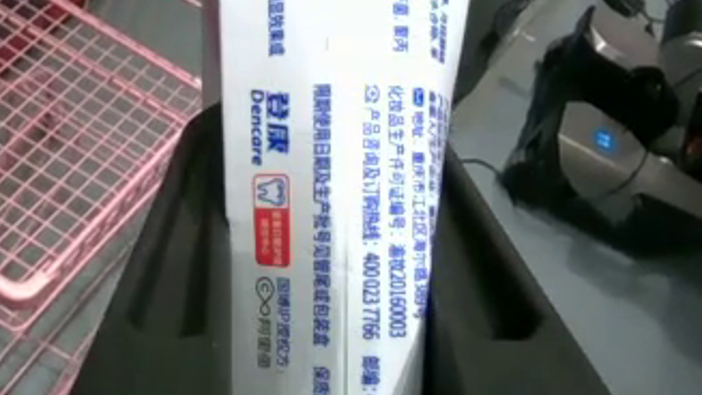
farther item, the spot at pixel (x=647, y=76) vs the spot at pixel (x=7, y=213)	spot at pixel (x=647, y=76)
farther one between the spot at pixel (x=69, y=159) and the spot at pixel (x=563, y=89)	spot at pixel (x=563, y=89)
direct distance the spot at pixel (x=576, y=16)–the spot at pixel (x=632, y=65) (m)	0.47
